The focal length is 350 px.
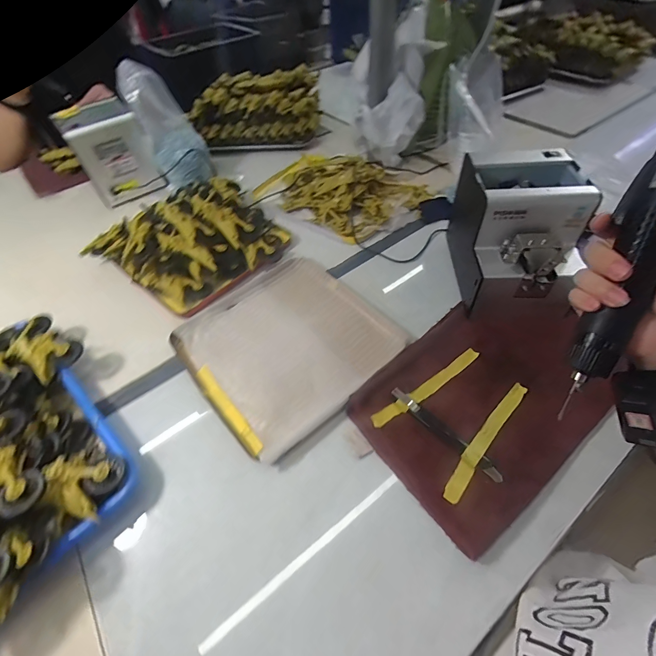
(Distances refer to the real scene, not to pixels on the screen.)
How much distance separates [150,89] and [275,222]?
0.31 metres

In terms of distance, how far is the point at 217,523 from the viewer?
345mm

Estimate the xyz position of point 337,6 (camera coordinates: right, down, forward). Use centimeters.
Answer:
(3.5, -123.2, 132.3)

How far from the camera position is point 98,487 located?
0.34 m

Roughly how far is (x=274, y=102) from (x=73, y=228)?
49.2cm

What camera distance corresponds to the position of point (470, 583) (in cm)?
30.2

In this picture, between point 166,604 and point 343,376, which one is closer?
point 166,604

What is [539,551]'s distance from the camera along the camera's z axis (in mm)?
305

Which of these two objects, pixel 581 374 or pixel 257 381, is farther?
pixel 257 381

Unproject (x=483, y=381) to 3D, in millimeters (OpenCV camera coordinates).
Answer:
(184, 64, 410)

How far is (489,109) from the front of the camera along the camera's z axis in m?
0.57

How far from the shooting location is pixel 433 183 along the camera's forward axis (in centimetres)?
70.4

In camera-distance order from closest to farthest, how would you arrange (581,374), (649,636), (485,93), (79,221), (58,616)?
(649,636) < (581,374) < (58,616) < (485,93) < (79,221)

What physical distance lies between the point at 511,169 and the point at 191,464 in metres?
0.53

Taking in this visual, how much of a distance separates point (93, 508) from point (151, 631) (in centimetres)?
11.7

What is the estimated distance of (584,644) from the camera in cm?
21.8

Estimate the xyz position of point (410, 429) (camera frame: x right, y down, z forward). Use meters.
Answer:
(0.090, 0.111, 0.380)

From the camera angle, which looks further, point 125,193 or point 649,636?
point 125,193

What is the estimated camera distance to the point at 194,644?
0.28m

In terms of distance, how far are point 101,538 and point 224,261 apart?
373 mm

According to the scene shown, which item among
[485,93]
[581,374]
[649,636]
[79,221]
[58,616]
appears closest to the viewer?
[649,636]

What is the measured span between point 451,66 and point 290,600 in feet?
2.50

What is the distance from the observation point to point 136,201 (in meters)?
0.71
